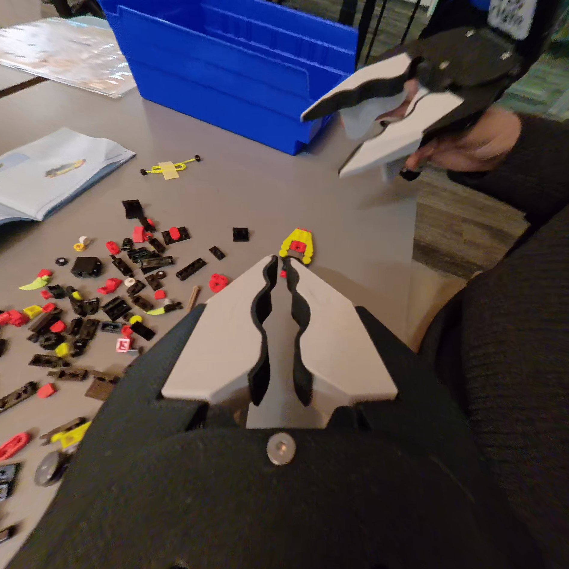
How far into the scene is the ribbed blue plastic bin at column 234, row 73, counting from the camera? In cm, please. Roughly is fine. Use a full sentence.

Along the camera's viewing axis, the ribbed blue plastic bin at column 234, row 73 is 29 centimetres out.

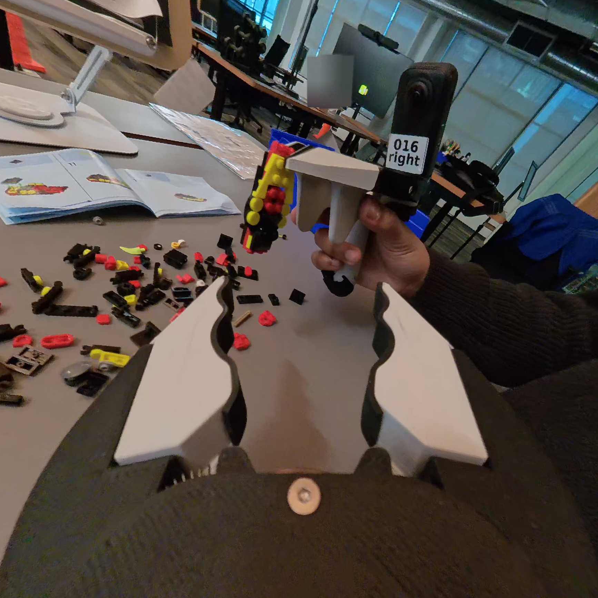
How far into the scene is the model at column 270, row 202, counting from the camera? In cm, please. Roughly is fine. Use a full sentence.

Along the camera's viewing axis, the model at column 270, row 202 is 17 centimetres out.

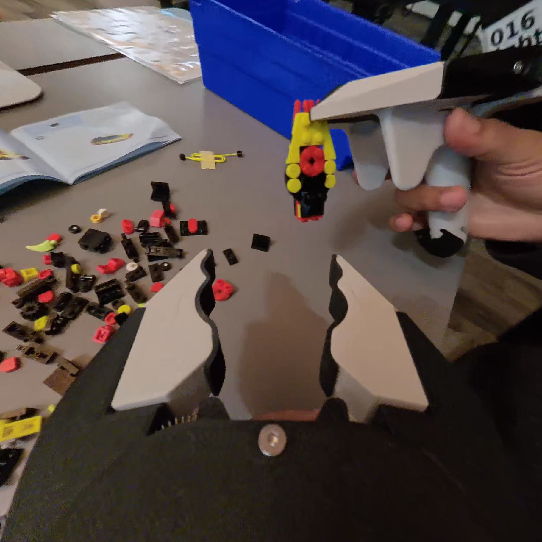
How far into the scene is the lego model at column 309, row 174, counting from the camera? In cm, please. Roughly is fine. Use a full sentence.

Along the camera's viewing axis, the lego model at column 309, row 174 is 14 centimetres out.

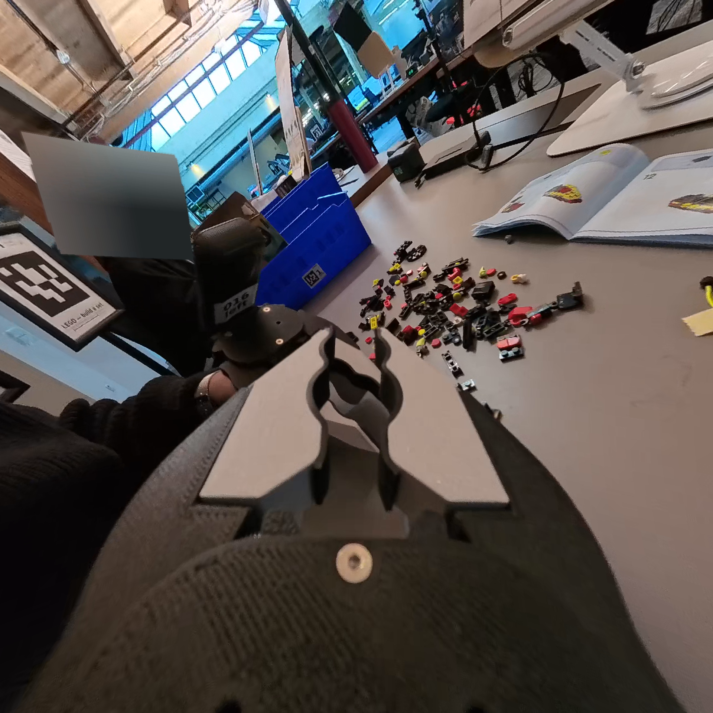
How far into the scene is the open instruction booklet at column 602, row 200, counting from the camera? In cm, please. Roughly is fine. Use a full sentence.

Along the camera's viewing axis, the open instruction booklet at column 602, row 200 is 27 centimetres out.

